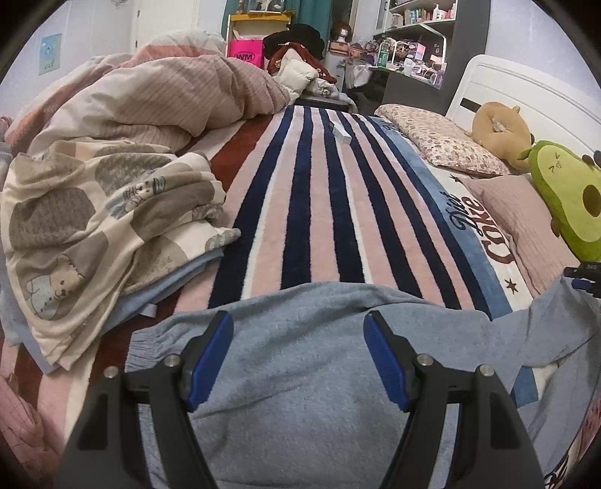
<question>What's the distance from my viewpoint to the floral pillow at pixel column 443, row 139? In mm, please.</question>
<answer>around 584 mm</answer>
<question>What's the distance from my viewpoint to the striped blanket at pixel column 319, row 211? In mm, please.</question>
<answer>around 349 mm</answer>
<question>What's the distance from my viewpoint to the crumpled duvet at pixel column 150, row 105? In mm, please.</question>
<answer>around 306 mm</answer>
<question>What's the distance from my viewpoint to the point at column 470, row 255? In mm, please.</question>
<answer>around 321 mm</answer>
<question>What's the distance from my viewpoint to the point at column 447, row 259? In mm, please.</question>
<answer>around 308 mm</answer>
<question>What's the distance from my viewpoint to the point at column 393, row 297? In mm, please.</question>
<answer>around 221 mm</answer>
